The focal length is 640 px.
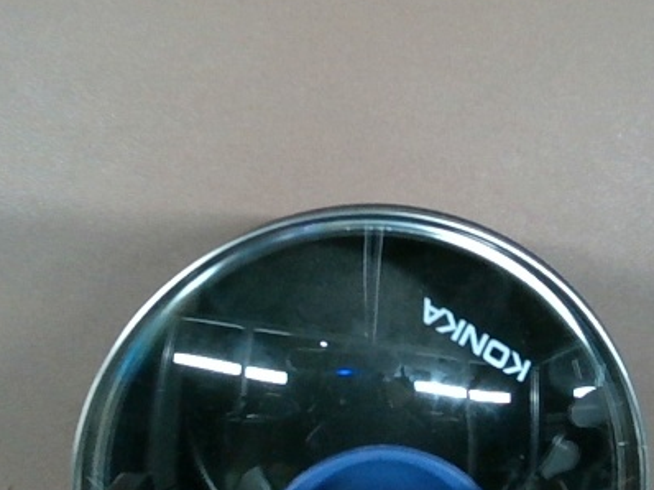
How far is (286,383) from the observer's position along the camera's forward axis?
0.627 ft

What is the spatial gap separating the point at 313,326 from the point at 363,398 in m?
0.03

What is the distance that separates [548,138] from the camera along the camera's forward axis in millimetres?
266

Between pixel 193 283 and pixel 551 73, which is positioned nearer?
pixel 193 283

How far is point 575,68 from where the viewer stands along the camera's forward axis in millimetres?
264

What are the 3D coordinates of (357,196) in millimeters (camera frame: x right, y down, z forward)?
(13, -20, 268)

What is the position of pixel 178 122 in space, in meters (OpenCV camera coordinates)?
(-0.060, -0.050, 0.268)

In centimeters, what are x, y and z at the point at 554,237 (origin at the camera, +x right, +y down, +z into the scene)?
(9.8, -0.3, 26.7)

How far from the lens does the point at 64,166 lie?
27.0 cm

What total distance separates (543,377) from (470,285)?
0.04 meters

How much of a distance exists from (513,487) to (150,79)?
207 mm

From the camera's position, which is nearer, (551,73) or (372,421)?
(372,421)

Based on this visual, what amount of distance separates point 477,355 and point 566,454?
0.04 m

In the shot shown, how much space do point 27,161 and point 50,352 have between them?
0.08 metres

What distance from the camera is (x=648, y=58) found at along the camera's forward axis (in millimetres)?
263

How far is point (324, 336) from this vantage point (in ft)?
0.63

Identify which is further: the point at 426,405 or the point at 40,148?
the point at 40,148

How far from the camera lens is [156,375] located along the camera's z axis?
0.19 m

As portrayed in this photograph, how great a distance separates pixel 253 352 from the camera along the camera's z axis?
19.2cm

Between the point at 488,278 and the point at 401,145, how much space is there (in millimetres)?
96

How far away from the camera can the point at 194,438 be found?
0.629 feet
